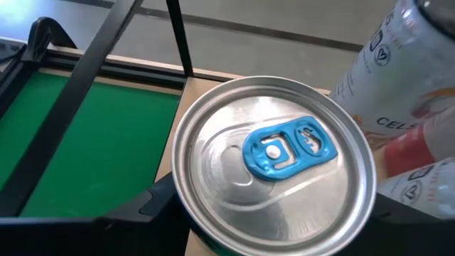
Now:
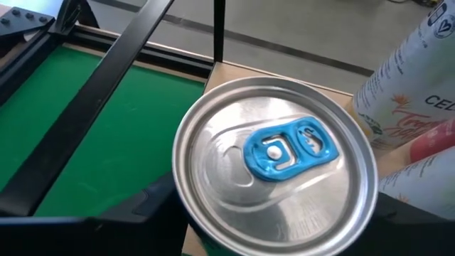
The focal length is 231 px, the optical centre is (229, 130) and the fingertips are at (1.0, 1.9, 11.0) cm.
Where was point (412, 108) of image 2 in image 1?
[368, 127]
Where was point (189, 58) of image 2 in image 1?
[160, 72]
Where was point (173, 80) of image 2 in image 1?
[148, 96]
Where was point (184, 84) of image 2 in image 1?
[160, 99]
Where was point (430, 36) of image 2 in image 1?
[372, 62]
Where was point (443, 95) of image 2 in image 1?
[392, 117]
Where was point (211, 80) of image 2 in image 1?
[185, 94]
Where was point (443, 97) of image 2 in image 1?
[392, 119]
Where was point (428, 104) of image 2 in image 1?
[380, 124]
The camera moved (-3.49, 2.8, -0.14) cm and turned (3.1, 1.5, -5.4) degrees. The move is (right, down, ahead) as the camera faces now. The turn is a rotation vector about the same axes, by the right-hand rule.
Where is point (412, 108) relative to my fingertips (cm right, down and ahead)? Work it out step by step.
Match in image 1: (368, 127)
Lens distortion: small
With the camera's turn undone = (368, 127) rotated by (-3.1, -1.5, 5.4) degrees = (359, 152)
Parallax in x = 359 - 412 = -53 px
Pixels from centre = 359 - 229 = 130 px
Depth = (focal length · move right - pixels from centre · move ahead) / parallax = (231 · (-3.49) - 130 · (-0.14)) / (-53) = (-806.19 - (-18.2)) / (-53) = -787.99 / (-53) = 14.9 cm
Right of the camera ≈ 12.0 cm
Down from the camera ≈ -1.4 cm
Offset = (right, down, depth) - fingertips = (12.0, -1.4, 14.9) - (1.0, 1.9, 11.0) = (11.0, -3.3, 3.9) cm
Would closing now pinch that exact spot? no
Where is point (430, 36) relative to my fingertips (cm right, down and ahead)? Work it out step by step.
Match in image 1: (372, 62)
Lens distortion: small
With the camera's turn undone = (372, 62) rotated by (-3.1, -1.5, 5.4) degrees = (367, 89)
Parallax in x = 367 - 430 = -63 px
Pixels from centre = 367 - 229 = 138 px
Depth = (focal length · move right - pixels from centre · move ahead) / parallax = (231 · (-3.49) - 138 · (-0.14)) / (-63) = (-806.19 - (-19.32)) / (-63) = -786.87 / (-63) = 12.5 cm
Right of the camera = (x - centre x) · depth / focal length = (430 - 229) · 12.5 / 231 = 10.9 cm
Down from the camera = (y - centre y) · depth / focal length = (36 - 130) · 12.5 / 231 = -5.1 cm
Offset = (right, down, depth) - fingertips = (10.9, -5.1, 12.5) - (1.0, 1.9, 11.0) = (9.9, -7.0, 1.5) cm
Would closing now pinch that exact spot? no
